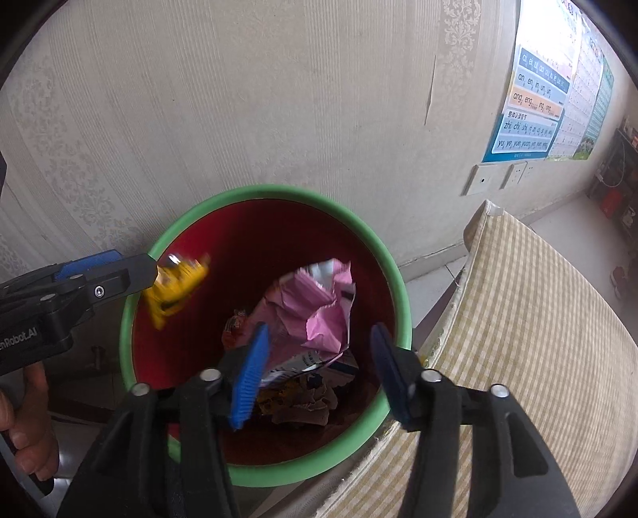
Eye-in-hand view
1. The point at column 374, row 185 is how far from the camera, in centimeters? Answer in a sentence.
The point at column 374, row 185 sits 37.1 centimeters from the camera.
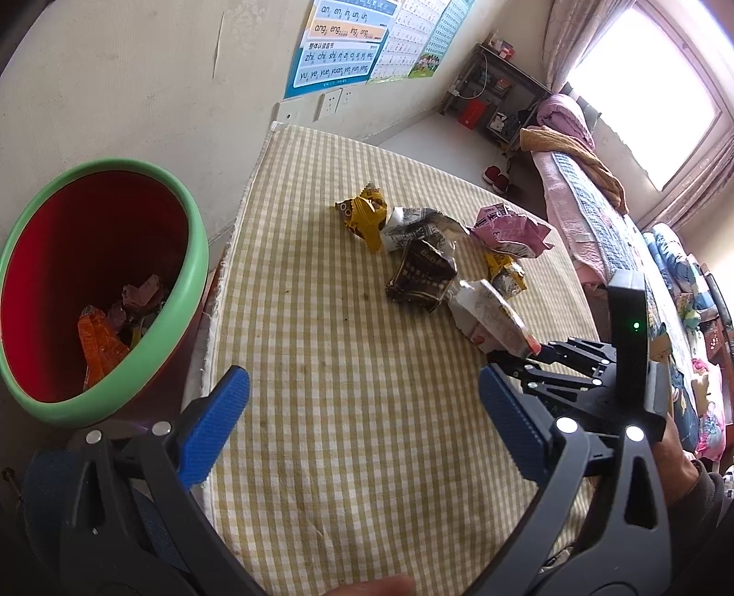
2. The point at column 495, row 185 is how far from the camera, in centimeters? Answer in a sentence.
The point at column 495, row 185 sits 145.4 centimeters from the camera.
